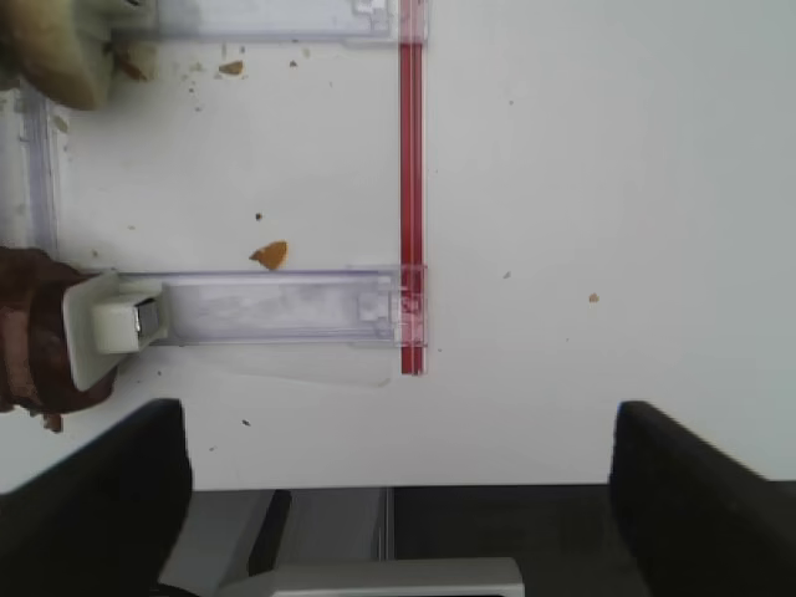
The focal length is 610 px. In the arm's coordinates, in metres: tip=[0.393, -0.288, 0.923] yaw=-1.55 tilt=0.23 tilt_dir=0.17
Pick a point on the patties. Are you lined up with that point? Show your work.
Patties: pixel (31, 328)
Going straight down, the gripper lands at: (410, 296)
Gap right in the image ≈ -0.136 m
Gap up in the image ≈ -0.001 m
Image right, in the arm's axes = (cos(yaw), sin(yaw)) = (cos(-1.55), sin(-1.55)) = (0.021, -1.000)
Image up, in the arm's axes = (-sin(yaw), cos(yaw)) = (1.000, 0.021)
Move = gap right × image right + gap up × image up = -0.136 × (0.021, -1.000) + (-0.001) × (1.000, 0.021) = (-0.004, 0.136) m
New position = tip + move = (0.393, -0.288) + (-0.004, 0.136) = (0.389, -0.152) m
Distance to move = √((-0.004)² + 0.136²) = 0.136 m
Lined up (within 0.02 m)? 0.136 ≥ 0.02, so no
